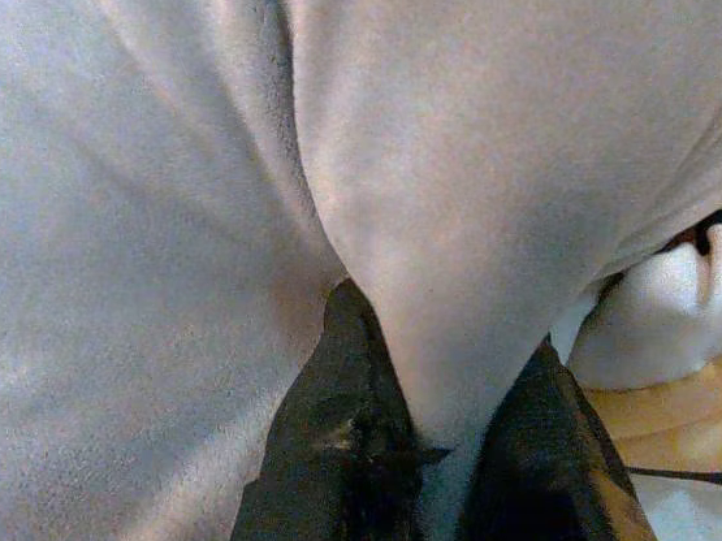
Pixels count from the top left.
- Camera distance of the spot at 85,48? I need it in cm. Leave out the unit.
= 8.0
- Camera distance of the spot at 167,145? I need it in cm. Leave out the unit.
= 8.1
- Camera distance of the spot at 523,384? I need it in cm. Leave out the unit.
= 6.2
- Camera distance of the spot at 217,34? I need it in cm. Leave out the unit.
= 7.4
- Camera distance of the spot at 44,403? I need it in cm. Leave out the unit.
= 8.3
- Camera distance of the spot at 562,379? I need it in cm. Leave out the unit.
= 6.2
